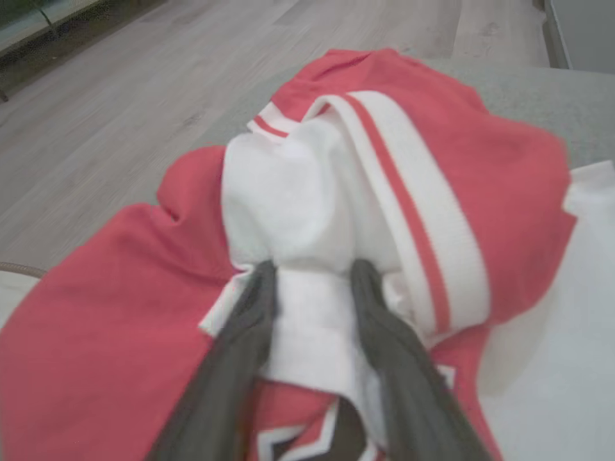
Is the distance from the camera to the surface at x=157, y=27 smaller than the distance from the camera to the surface at x=158, y=119? Answer yes or no.
Answer: No.
Tell me which of the surface at x=530, y=47 and the surface at x=178, y=43 is more distant from the lens.
Answer: The surface at x=178, y=43.
Estimate the camera's range to the surface at x=462, y=27. Answer in meters.
Answer: 1.15 meters.
At what distance from the camera does the surface at x=189, y=45 appear? Answer in meters.
Answer: 1.28 meters.
Looking at this photo, what's the depth of the surface at x=35, y=67? Answer in meters.
Answer: 1.31 meters.
